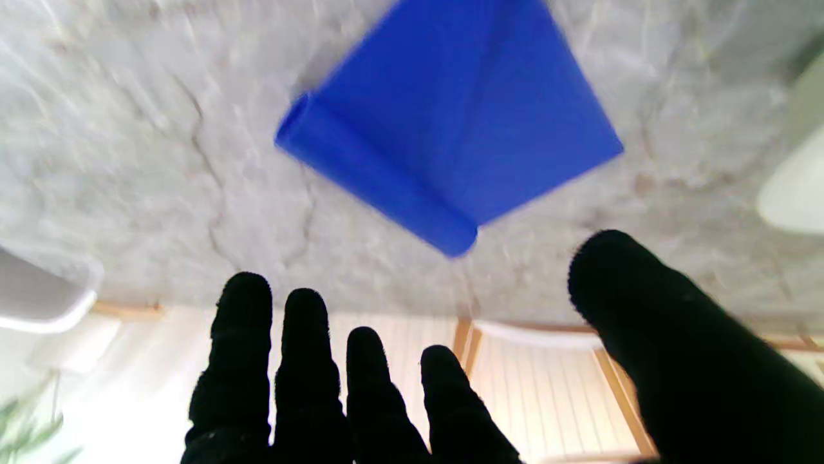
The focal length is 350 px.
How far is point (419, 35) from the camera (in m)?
0.118
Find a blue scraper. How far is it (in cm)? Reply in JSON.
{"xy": [450, 136], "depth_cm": 14.7}
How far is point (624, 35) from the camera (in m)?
0.113
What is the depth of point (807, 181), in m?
0.104
